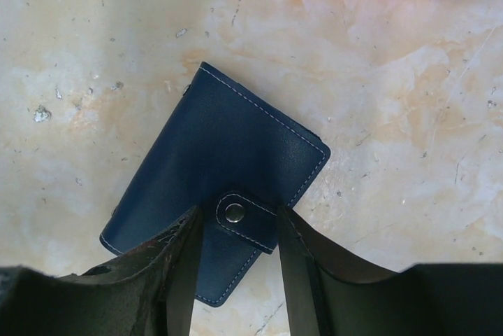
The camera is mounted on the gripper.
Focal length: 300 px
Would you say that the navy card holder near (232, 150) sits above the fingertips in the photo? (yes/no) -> Yes.
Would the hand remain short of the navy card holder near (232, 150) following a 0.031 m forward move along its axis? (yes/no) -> No.
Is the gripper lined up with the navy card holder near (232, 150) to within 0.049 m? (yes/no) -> Yes.
